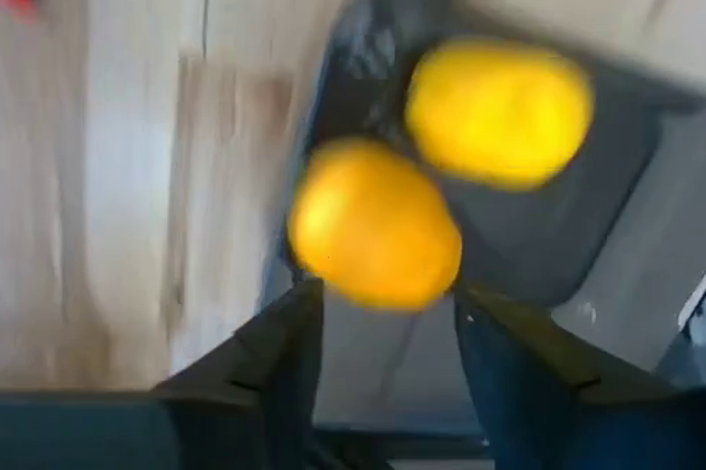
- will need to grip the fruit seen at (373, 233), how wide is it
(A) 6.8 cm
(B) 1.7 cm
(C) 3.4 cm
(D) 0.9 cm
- (A) 6.8 cm
